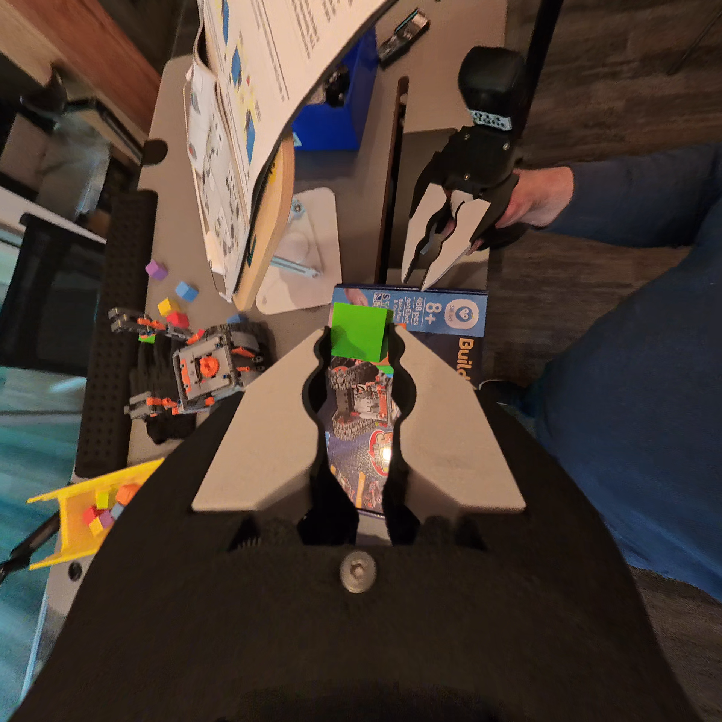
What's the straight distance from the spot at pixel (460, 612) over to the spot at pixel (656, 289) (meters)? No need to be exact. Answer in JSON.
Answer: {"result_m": 0.40}
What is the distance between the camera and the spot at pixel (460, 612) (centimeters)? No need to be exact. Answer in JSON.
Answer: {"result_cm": 4}
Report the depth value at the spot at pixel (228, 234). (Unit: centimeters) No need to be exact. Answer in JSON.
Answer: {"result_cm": 34}
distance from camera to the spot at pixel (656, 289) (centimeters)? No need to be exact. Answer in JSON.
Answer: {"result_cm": 30}
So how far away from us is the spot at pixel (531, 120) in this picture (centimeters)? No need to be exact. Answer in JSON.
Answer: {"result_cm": 159}
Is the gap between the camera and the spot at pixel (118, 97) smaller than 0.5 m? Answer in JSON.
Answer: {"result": false}
